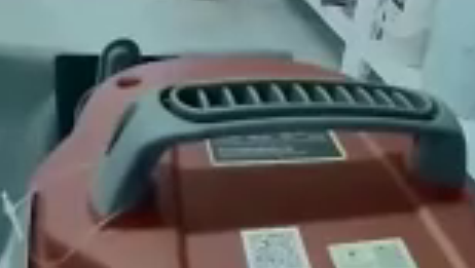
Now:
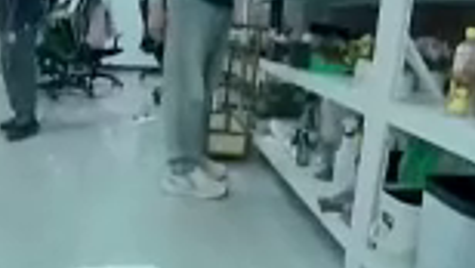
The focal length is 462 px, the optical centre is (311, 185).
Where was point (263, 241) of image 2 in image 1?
[256, 40]
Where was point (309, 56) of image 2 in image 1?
out of view
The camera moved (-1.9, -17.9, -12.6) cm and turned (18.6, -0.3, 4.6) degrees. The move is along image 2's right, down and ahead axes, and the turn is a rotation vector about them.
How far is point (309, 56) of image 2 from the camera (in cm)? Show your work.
In image 1: out of view, so can't triangulate
Estimated depth ~ 206.5 cm
